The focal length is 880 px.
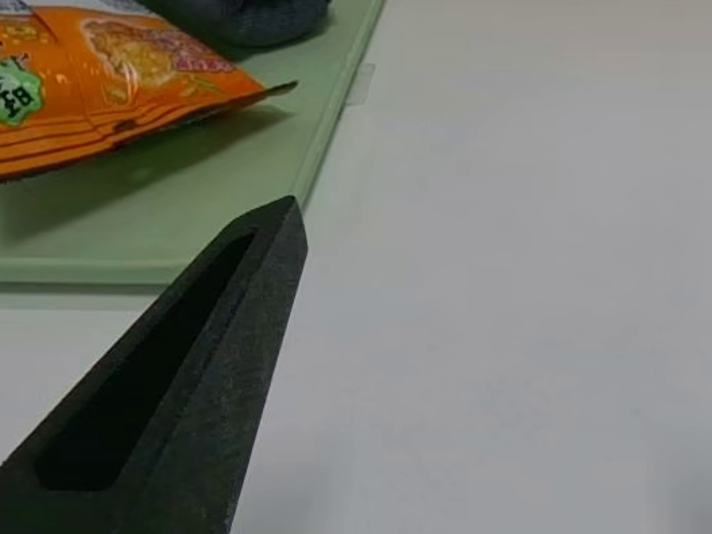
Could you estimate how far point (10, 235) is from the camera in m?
0.314

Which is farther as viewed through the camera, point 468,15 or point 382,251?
point 468,15

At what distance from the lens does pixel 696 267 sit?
25.7 centimetres

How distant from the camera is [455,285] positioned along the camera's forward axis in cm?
26.8

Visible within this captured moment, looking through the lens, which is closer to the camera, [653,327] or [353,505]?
[353,505]

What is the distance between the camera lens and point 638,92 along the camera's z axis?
332 millimetres

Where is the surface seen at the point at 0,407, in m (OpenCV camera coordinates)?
(-0.092, 0.038, 0.261)

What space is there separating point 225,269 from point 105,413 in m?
0.024

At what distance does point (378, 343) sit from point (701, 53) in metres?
0.198

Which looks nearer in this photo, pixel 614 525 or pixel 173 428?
pixel 173 428

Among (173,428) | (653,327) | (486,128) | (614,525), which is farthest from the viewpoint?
(486,128)

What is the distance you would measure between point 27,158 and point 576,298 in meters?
0.170

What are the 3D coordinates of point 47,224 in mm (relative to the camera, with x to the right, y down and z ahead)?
(-97, -14, 316)

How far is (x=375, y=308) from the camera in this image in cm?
26.6

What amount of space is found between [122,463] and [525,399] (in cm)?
15.9

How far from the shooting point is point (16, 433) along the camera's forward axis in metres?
0.254

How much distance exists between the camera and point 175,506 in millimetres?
85

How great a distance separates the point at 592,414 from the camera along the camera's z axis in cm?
22.4

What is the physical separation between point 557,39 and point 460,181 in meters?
0.105

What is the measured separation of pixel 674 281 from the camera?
0.253m

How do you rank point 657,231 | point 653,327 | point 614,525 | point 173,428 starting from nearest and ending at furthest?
1. point 173,428
2. point 614,525
3. point 653,327
4. point 657,231

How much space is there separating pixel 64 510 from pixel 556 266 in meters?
0.209

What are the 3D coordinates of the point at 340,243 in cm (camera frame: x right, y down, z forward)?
(-0.4, -0.8, 29.0)
